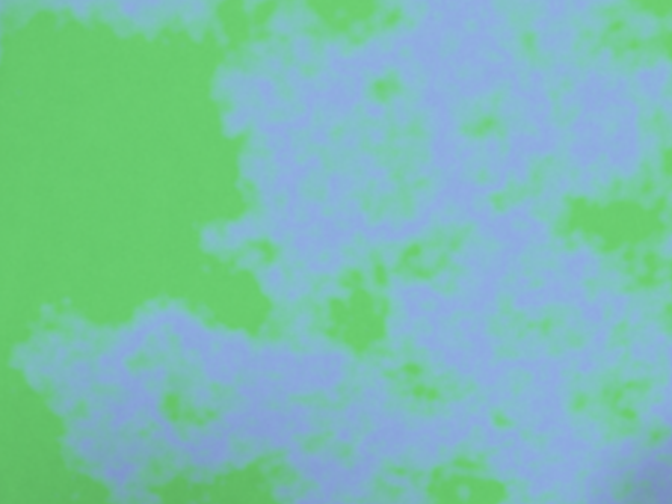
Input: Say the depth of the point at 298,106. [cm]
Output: ~11.5 cm
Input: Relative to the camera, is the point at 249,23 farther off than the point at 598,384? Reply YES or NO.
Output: NO
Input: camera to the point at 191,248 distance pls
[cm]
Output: ~12.2 cm
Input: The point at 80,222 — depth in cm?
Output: ~12.0 cm
